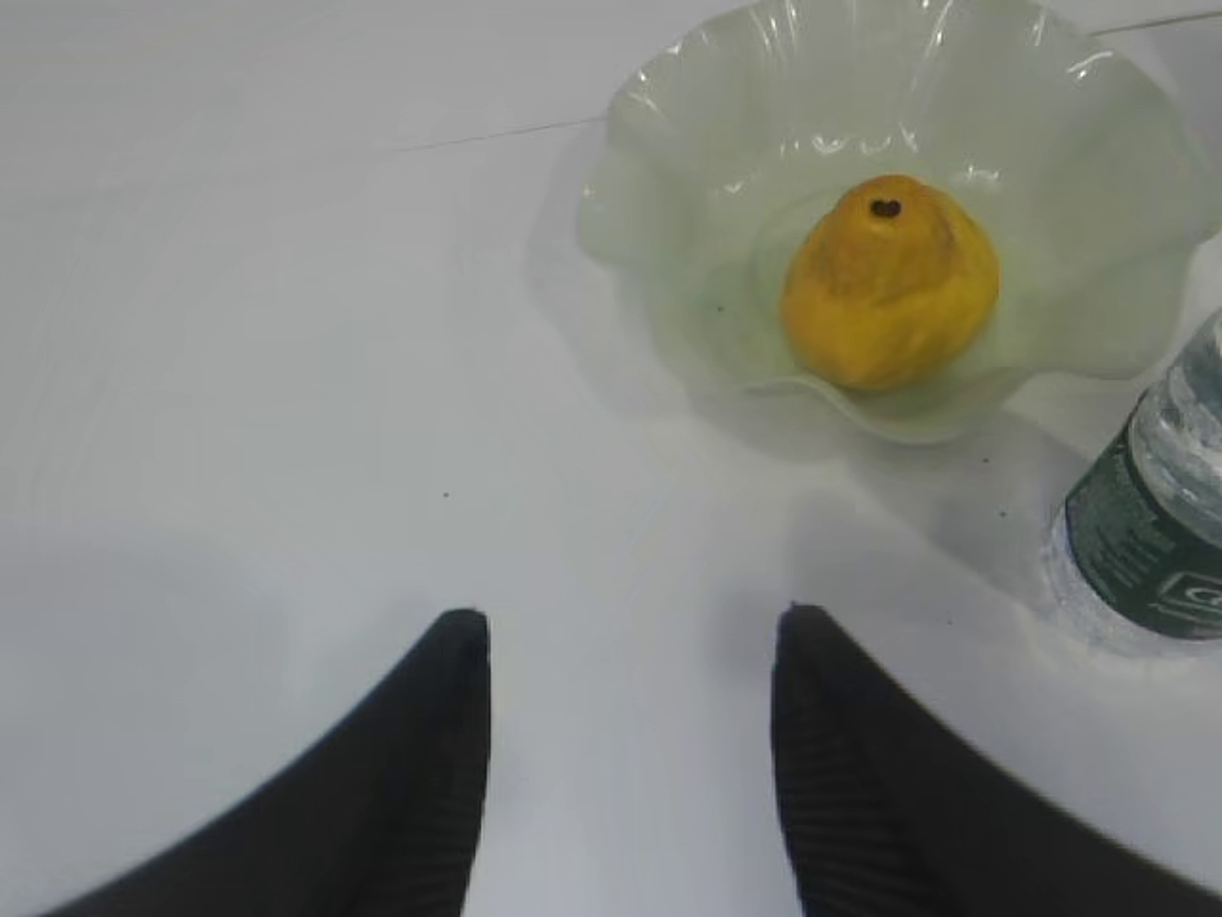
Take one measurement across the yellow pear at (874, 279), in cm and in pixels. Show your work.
Physical span ≈ 6.8 cm
Edge pixels: (815, 226), (958, 353)
Span in pixels = √((958 - 815)² + (353 - 226)²) = 191 px
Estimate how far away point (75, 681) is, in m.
0.33
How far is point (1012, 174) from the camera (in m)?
0.39
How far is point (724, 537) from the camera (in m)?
0.33
